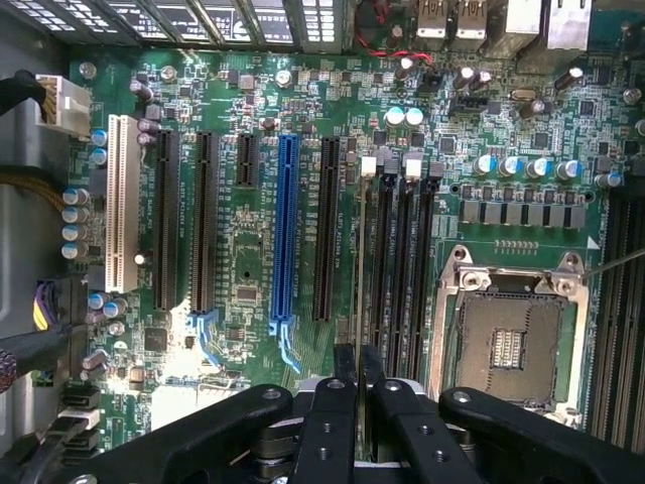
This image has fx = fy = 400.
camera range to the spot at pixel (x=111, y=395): 210 mm
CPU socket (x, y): (x=509, y=338)
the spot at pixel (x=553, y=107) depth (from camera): 192 mm
